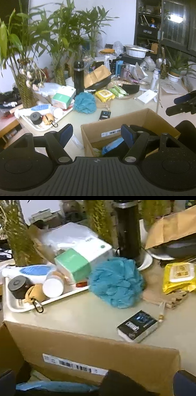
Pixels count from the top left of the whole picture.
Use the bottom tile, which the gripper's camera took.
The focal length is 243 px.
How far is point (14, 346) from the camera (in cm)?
37.2
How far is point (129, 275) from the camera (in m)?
0.538
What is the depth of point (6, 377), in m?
0.114
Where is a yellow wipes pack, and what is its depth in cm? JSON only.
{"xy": [181, 276], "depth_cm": 54.7}
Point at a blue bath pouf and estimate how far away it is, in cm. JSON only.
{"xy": [118, 283], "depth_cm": 53.2}
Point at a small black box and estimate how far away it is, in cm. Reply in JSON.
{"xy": [136, 330], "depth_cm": 48.3}
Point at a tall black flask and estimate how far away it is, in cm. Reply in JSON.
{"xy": [128, 225], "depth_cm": 59.2}
